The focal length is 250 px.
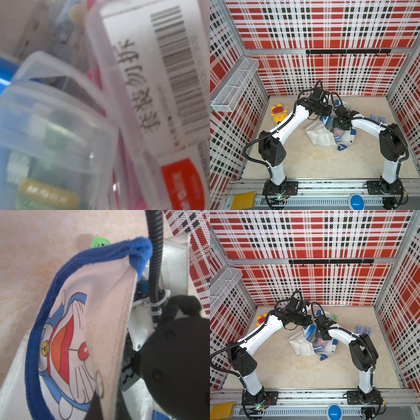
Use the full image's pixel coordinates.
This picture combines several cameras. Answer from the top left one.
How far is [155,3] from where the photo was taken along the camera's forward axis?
0.101m

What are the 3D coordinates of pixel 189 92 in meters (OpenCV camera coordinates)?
(0.036, -0.005, 0.102)

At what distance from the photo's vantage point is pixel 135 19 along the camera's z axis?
0.103 metres

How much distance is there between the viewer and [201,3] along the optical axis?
0.322ft

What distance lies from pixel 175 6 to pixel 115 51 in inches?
1.16

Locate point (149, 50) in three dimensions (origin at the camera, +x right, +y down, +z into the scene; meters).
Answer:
(0.019, -0.021, 0.104)

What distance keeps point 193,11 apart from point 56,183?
0.090 meters

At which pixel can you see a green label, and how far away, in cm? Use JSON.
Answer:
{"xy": [43, 185], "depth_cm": 12.0}

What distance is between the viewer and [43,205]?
0.121m

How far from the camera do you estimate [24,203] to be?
0.402 ft

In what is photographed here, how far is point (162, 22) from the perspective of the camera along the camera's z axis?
0.101 metres

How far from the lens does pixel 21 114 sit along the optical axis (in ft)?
0.379

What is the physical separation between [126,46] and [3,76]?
0.179ft

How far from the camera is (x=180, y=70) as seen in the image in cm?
10.2
